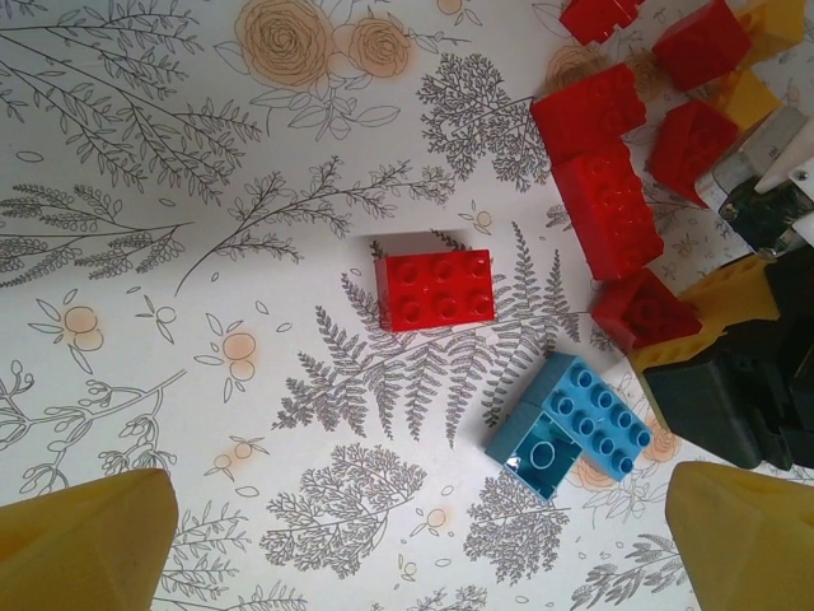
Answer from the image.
Operator: To crop the red lego at (439, 289) out of the photo while keeping the blue brick at (529, 444), which edge should you trim from: top or bottom?
Robot: Top.
Operator: To line up the gripper with the blue brick at (529, 444), which way, right or left, should the blue brick at (529, 444) be moved in the camera's view?
Robot: Left.
